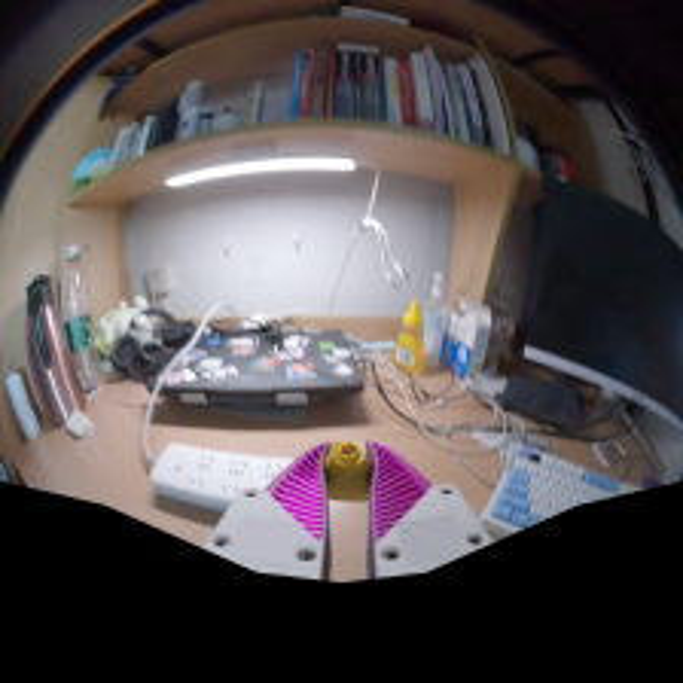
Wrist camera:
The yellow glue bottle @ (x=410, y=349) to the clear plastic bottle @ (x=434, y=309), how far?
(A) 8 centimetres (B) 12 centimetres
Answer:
(B) 12 centimetres
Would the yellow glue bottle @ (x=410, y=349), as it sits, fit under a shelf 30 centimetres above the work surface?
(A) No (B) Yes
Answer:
(B) Yes
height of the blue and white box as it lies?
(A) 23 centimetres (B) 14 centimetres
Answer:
(B) 14 centimetres
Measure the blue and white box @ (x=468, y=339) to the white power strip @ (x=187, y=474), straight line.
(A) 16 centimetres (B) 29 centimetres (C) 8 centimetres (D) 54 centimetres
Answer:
(D) 54 centimetres
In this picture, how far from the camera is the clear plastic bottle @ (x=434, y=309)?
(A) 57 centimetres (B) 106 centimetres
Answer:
(A) 57 centimetres
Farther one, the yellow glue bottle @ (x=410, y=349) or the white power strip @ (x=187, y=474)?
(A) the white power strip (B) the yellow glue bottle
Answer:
(B) the yellow glue bottle
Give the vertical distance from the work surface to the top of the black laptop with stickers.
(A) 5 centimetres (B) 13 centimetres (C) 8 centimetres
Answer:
(C) 8 centimetres
